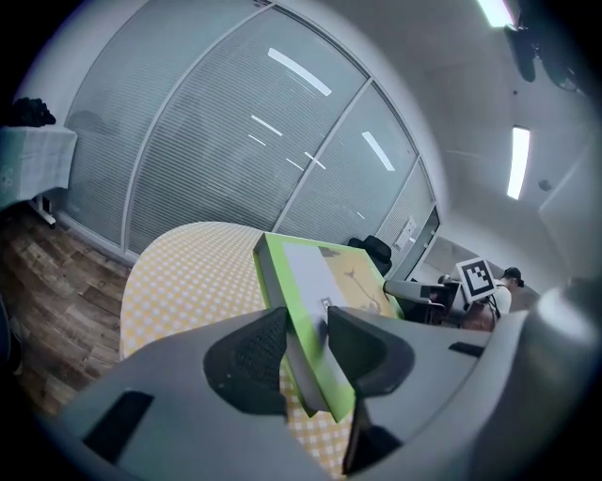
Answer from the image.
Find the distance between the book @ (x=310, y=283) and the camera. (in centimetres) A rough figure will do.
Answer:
12 centimetres
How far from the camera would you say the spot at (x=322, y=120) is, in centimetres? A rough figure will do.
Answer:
84 centimetres
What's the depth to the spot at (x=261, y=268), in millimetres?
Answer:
127 millimetres
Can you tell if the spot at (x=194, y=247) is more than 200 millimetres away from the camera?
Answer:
yes
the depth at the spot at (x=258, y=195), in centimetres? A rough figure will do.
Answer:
92 centimetres
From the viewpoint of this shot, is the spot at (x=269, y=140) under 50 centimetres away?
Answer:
no
